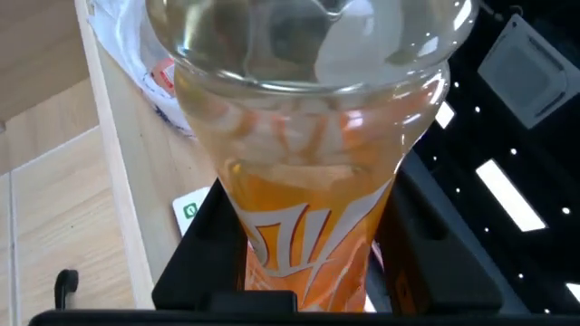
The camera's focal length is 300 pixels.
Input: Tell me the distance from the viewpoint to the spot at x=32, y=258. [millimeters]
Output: ~334 mm
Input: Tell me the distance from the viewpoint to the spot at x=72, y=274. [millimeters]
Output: ~306 mm
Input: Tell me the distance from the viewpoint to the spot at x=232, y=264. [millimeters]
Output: ~74 mm
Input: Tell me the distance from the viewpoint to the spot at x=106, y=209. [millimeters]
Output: ~328 mm
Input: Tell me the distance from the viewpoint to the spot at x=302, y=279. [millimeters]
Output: ~94 mm
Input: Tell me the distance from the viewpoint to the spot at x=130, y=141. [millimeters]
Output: ~386 mm
